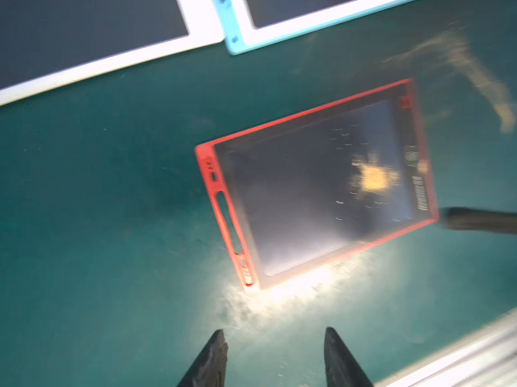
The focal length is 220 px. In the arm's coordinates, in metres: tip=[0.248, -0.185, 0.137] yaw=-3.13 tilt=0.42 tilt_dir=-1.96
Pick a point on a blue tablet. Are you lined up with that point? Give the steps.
Blue tablet: at (259, 23)
Going straight down, the gripper lands at: (252, 249)
Error right in the image ≈ 0.007 m
Error up in the image ≈ 0.195 m
Image right, in the arm's axes = (cos(yaw), sin(yaw)) = (cos(-3.13), sin(-3.13)) = (-1.000, -0.012)
Image up, in the arm's axes = (-sin(yaw), cos(yaw)) = (0.012, -1.000)
Move = error right × image right + error up × image up = 0.007 × (-1.000, -0.012) + 0.195 × (0.012, -1.000) = (-0.005, -0.195) m
New position = tip + move = (0.248, -0.185) + (-0.005, -0.195) = (0.243, -0.380) m
Length of the move = √((-0.005)² + (-0.195)²) = 0.195 m
Lined up (within 0.02 m)? 0.195 ≥ 0.02, so no
